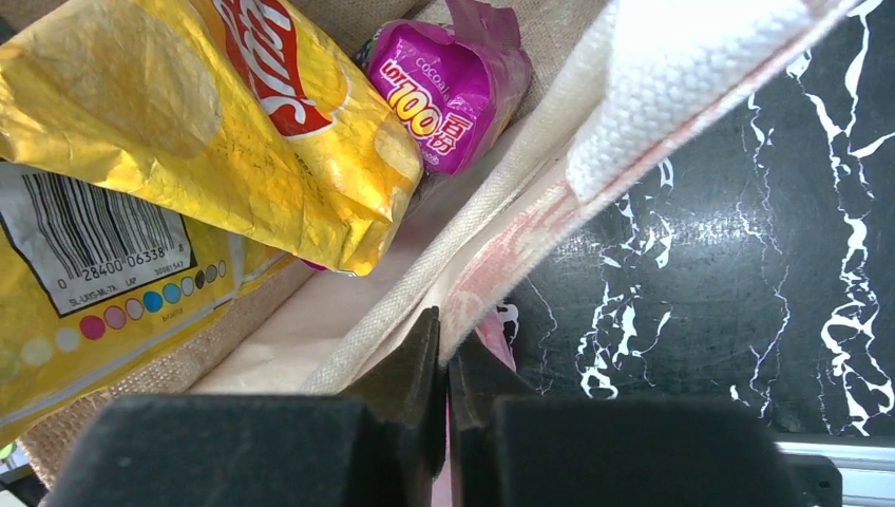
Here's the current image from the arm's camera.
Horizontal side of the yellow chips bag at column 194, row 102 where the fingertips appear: right
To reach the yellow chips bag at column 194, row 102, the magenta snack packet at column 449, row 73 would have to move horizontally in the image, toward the left.
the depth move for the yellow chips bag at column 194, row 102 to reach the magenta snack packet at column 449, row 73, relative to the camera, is farther
